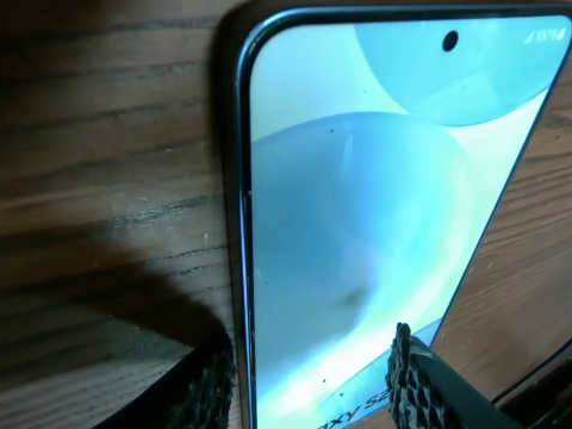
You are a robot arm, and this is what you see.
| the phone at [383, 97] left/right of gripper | Right |
